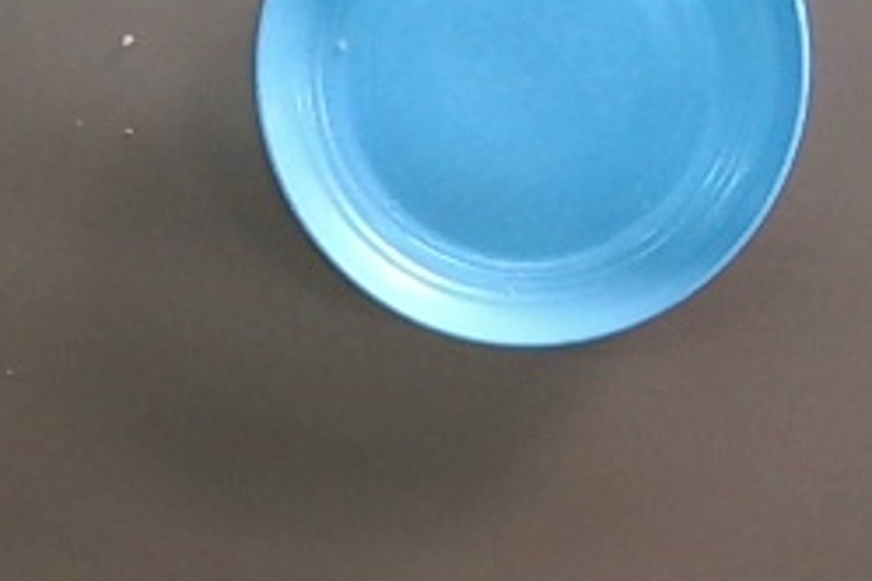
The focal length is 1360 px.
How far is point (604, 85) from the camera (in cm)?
50.5
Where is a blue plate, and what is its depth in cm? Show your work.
Pixel: (534, 33)
Endpoints: (257, 66), (807, 66)
Size in pixels = 807 − 257 = 550 px
Real size ≈ 19.7 cm
Depth = focal length × real size ÷ size in pixels = 1360 × 19.7 ÷ 550 = 48.7 cm
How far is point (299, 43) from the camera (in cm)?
49.4
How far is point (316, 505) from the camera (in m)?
0.57
